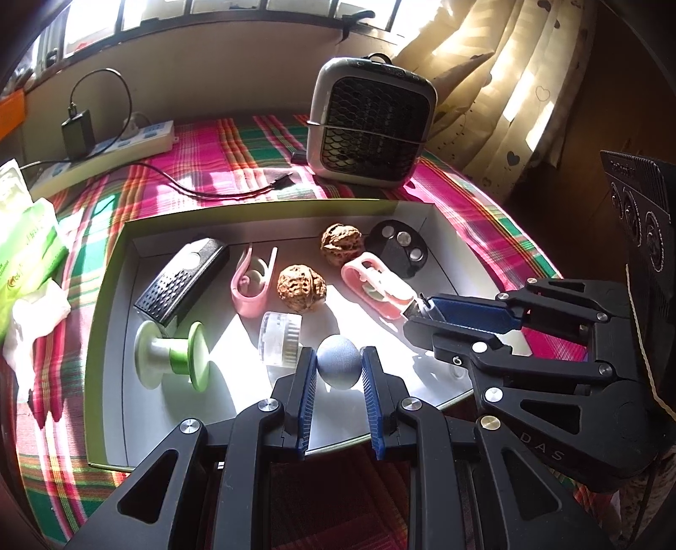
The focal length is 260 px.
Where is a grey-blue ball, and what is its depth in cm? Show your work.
Location: (340, 367)
Edge pixels: (336, 334), (341, 390)
Span in pixels = sqrt((341 - 336)**2 + (390 - 334)**2) = 56 px
Actual span ~ 2.5 cm
Distance = focal length * actual span / span in pixels = 260 * 2.5 / 56 = 11.6 cm
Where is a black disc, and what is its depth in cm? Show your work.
Location: (397, 249)
Edge pixels: (373, 227), (423, 266)
Span in pixels = sqrt((423 - 373)**2 + (266 - 227)**2) = 63 px
Actual span ~ 4.6 cm
Distance = focal length * actual span / span in pixels = 260 * 4.6 / 63 = 19.0 cm
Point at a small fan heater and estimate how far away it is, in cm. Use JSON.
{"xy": [371, 123], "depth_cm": 20.2}
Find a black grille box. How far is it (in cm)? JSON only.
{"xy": [182, 279], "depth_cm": 12.4}
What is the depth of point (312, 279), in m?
0.144
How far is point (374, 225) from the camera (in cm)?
20.2
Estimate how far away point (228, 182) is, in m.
0.224
